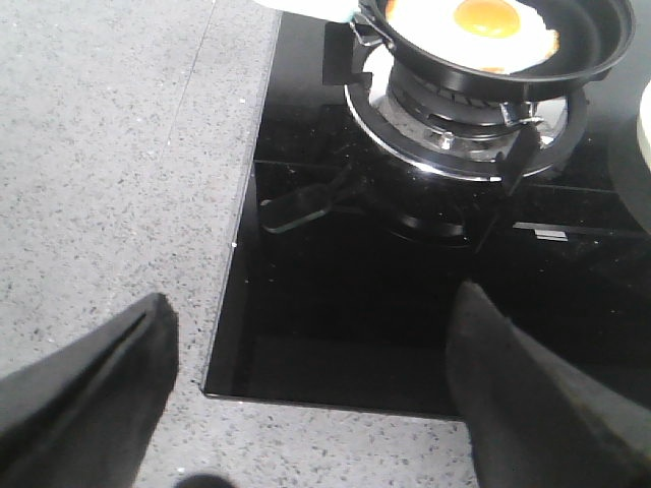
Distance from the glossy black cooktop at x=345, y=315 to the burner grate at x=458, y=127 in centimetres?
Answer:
They're about 15.6 centimetres apart.
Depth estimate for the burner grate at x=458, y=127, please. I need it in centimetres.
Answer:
Its depth is about 34.2 centimetres.
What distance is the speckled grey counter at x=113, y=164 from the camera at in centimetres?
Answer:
33.0 centimetres, roughly.
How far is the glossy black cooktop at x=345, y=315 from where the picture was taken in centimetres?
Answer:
27.3 centimetres.
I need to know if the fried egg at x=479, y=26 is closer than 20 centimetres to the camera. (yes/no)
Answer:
no
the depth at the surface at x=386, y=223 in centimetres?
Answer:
The depth is 31.0 centimetres.
